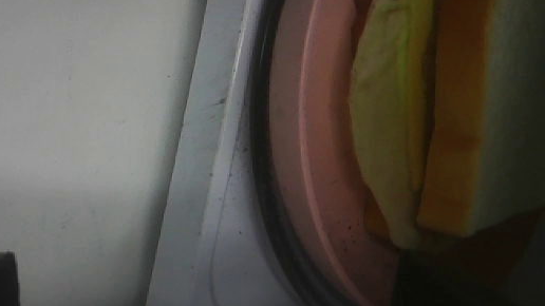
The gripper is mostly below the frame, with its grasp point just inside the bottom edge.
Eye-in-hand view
Would lining up on the sandwich @ (461,78) mean heading right? Return a boolean.
True

Checking: how far is the sandwich @ (461,78) from my camera right now in cm? A rough figure will do. Number only.
19

How far is the sandwich @ (461,78) from the tool's pointing line, up or down, in the wrist camera image in cm? A rough figure will do.
up 3

